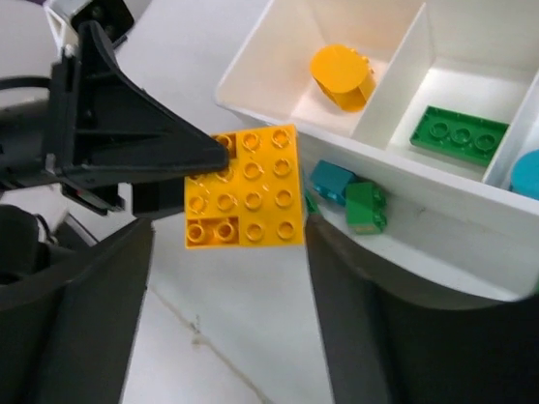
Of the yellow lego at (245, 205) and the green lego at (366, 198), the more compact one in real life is the green lego.
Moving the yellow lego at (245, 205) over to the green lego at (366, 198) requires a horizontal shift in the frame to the right.
